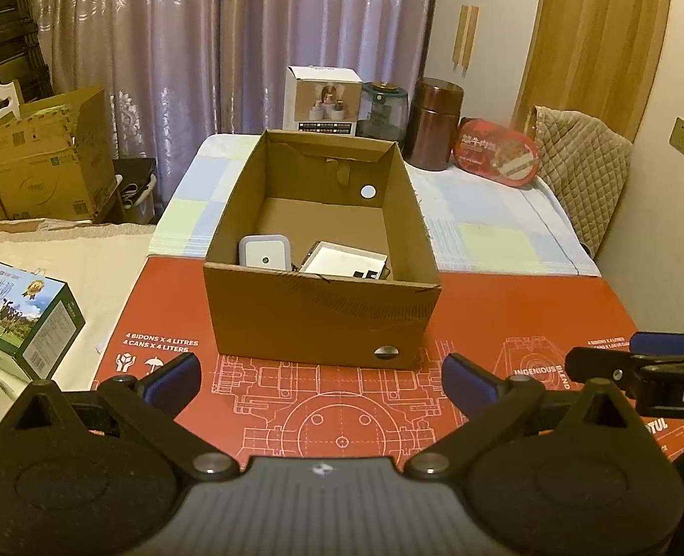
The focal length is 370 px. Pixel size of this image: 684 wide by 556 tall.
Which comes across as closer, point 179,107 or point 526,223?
point 526,223

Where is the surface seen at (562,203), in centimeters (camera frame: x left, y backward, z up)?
(-63.8, -92.3, 20.8)

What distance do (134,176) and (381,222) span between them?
4.520ft

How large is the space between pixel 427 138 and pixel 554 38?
1.516 ft

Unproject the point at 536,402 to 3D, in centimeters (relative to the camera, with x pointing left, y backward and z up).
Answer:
(-5.0, -8.2, -3.2)

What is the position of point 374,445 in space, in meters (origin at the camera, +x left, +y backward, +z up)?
(-0.033, -0.336, -0.163)

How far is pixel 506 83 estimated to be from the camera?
84.3 cm

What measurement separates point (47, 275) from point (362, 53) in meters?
1.436

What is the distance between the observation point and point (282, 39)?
134.4 centimetres

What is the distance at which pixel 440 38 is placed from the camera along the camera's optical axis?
3.979ft

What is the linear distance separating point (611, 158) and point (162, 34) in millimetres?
1763

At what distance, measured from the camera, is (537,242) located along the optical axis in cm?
64.1

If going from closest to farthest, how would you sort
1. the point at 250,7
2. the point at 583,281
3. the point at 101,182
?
the point at 583,281 → the point at 101,182 → the point at 250,7

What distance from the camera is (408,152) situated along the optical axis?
0.803m

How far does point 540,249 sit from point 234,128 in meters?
1.387

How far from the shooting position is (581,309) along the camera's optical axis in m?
0.517

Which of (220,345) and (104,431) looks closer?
(104,431)

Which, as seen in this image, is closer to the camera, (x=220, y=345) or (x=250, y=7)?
(x=220, y=345)

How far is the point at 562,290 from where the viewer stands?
546mm

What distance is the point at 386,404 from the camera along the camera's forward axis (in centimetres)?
37.3

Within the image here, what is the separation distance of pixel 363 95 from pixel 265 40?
93.4 centimetres

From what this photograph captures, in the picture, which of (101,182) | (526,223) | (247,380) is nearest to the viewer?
(247,380)

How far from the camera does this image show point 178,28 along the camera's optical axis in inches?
48.18
